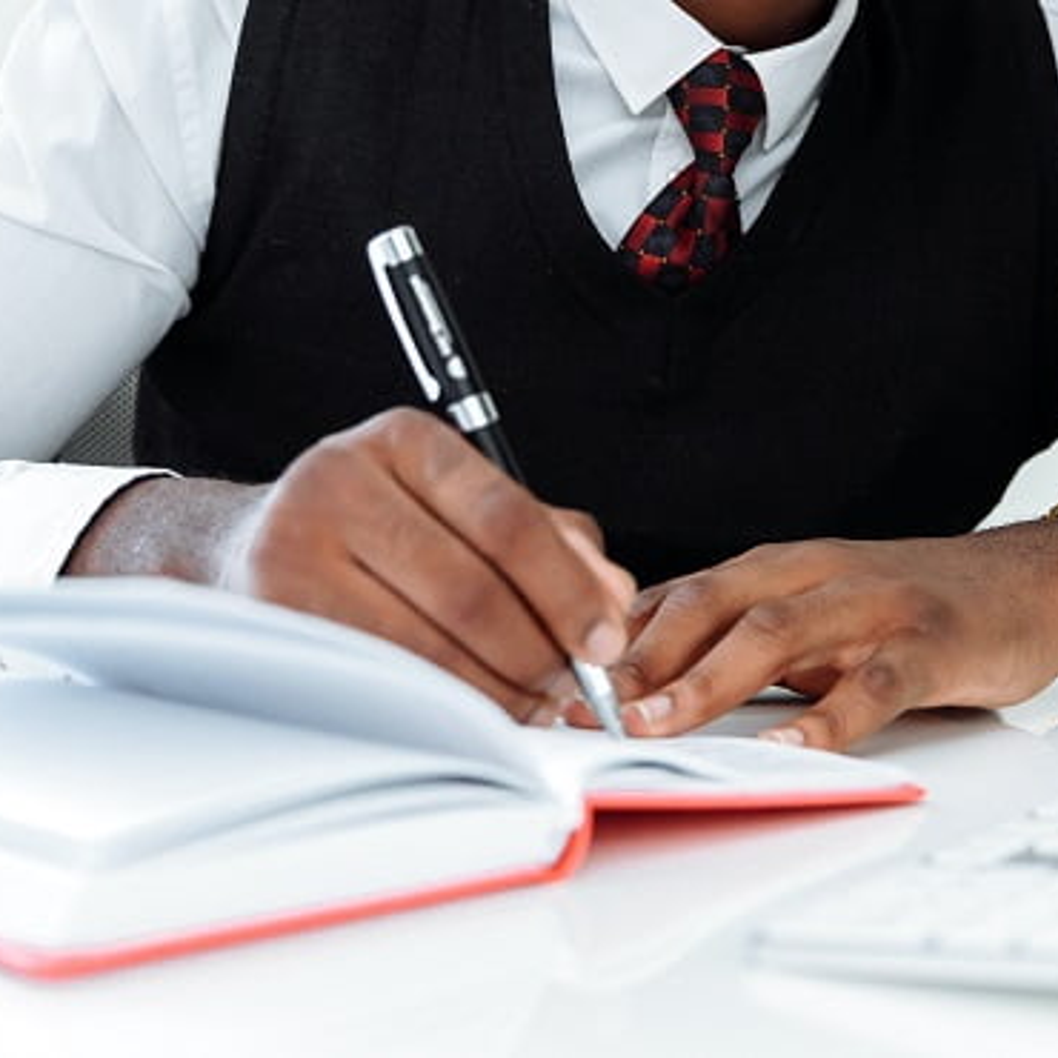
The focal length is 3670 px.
Estimate depth: the pen at (x=461, y=393). In centimeters, please. A rough figure will do.
=> 96 cm.
Is it the red and black patterned tie or the red notebook cover that's farther from the camera?
=> The farther one is the red and black patterned tie.
The open notebook — depth, in centimeters? A rough figure will do.
=> That's 75 cm.
